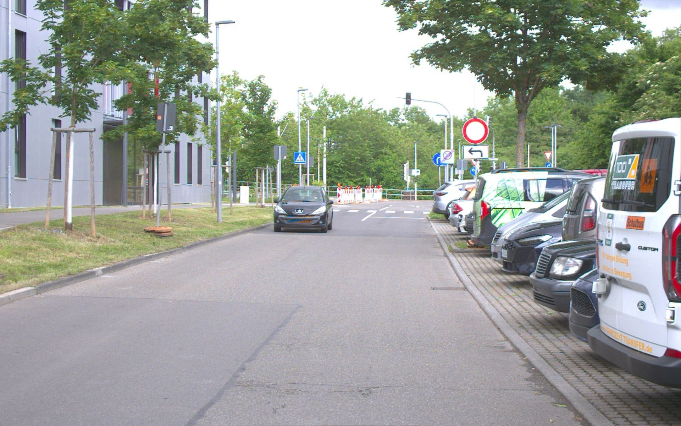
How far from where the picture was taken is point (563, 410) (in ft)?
28.6

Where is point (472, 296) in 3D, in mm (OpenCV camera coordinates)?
(1936, 1259, 17502)

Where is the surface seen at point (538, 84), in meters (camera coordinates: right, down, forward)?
(4.72, -2.90, 28.63)

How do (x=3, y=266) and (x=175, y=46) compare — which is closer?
(x=3, y=266)

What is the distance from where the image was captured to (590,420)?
829cm

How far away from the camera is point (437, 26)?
27958mm

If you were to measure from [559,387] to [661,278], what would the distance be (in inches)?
95.0

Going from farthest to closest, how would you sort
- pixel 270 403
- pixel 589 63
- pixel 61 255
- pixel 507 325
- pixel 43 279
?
pixel 589 63, pixel 61 255, pixel 43 279, pixel 507 325, pixel 270 403

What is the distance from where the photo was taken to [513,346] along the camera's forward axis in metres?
12.0

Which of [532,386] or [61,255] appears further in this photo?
[61,255]

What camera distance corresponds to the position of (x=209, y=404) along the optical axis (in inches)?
334

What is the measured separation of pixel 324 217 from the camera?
37.4m

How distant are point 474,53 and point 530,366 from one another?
18.4 m

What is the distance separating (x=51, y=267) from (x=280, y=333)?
6062 millimetres

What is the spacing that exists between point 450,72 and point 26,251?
41.0 feet

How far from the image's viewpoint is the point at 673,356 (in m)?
7.29

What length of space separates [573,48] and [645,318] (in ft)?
75.7

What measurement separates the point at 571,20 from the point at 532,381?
20.4m

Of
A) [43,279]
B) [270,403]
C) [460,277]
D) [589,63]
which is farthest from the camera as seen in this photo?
[589,63]

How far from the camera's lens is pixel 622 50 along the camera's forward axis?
2719cm

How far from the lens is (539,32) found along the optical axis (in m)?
28.5

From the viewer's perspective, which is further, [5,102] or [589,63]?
[5,102]

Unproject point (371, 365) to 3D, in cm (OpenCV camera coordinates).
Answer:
(29, 136, 1061)
